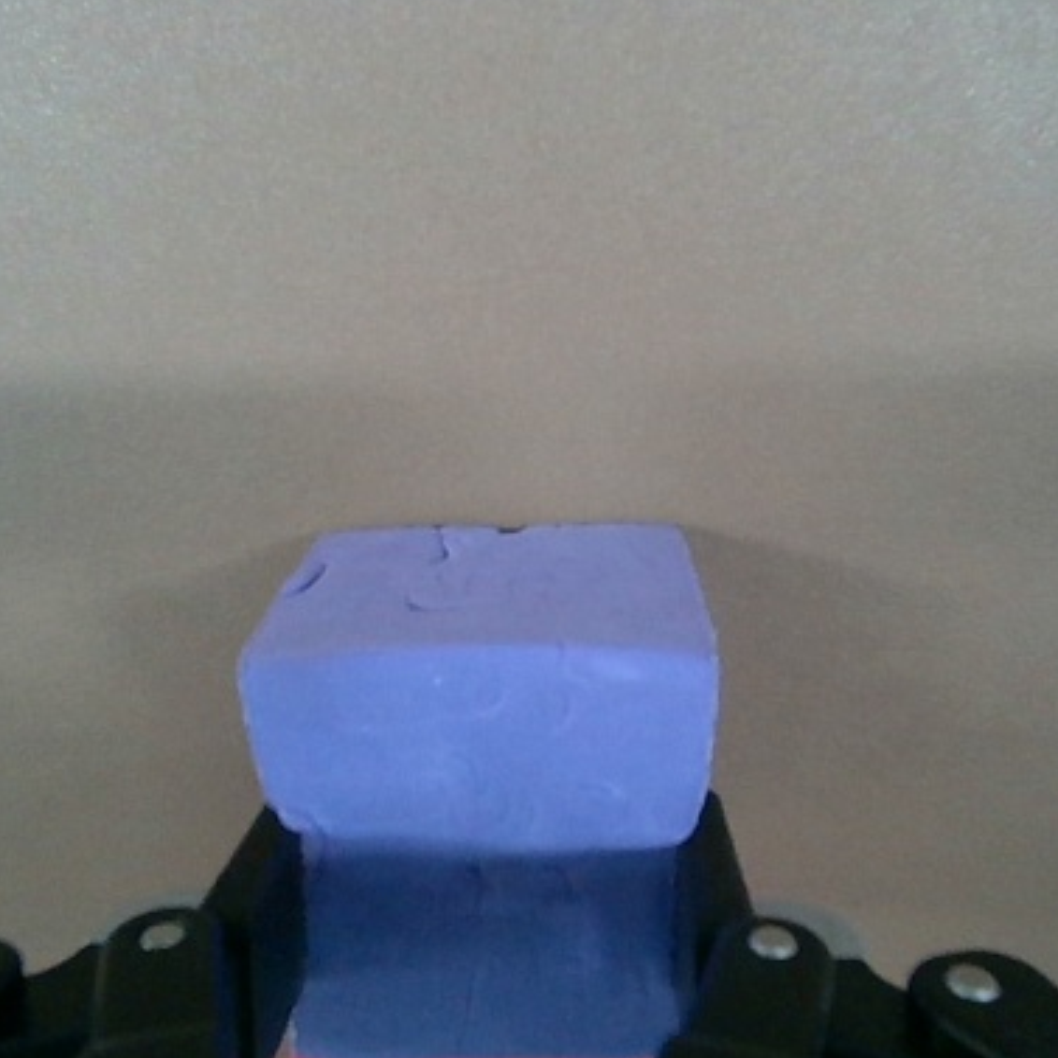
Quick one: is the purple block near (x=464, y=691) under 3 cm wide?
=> no
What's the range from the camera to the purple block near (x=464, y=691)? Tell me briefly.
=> Measured from the camera, the purple block near (x=464, y=691) is 13.0 cm away.
